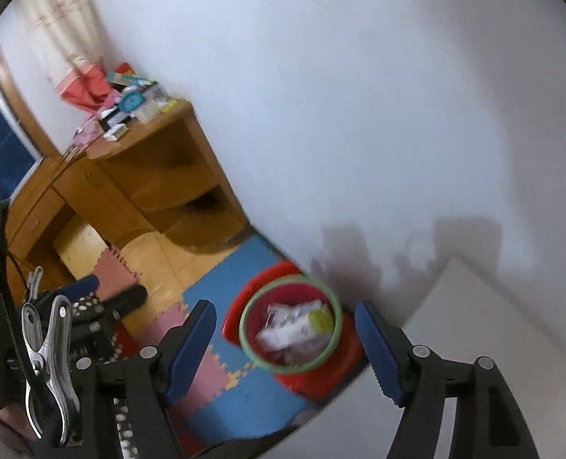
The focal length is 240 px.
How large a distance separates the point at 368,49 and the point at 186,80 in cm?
61.3

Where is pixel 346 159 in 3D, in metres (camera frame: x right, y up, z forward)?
(0.096, 0.107, 0.347)

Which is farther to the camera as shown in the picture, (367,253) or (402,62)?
(367,253)

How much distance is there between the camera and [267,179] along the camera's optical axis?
2.157 ft

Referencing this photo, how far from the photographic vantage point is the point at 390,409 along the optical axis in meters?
0.192

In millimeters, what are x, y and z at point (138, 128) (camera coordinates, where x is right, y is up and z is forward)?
(-530, 377, 724)

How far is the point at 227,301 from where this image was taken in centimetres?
114.8

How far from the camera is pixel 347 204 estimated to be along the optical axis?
1.422 feet

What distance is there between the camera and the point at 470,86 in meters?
0.140

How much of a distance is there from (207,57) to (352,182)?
1.385 feet

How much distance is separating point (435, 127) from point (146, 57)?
1.065m

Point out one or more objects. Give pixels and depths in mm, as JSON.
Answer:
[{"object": "box", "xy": [290, 328], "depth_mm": 551}]

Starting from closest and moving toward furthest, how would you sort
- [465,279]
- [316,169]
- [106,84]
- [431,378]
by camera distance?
[431,378] → [465,279] → [316,169] → [106,84]

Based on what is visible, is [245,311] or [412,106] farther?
[245,311]

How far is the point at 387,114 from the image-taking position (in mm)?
240

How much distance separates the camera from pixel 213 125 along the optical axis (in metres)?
0.695

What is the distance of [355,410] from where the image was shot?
7.93 inches

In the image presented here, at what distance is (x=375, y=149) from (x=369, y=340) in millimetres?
260
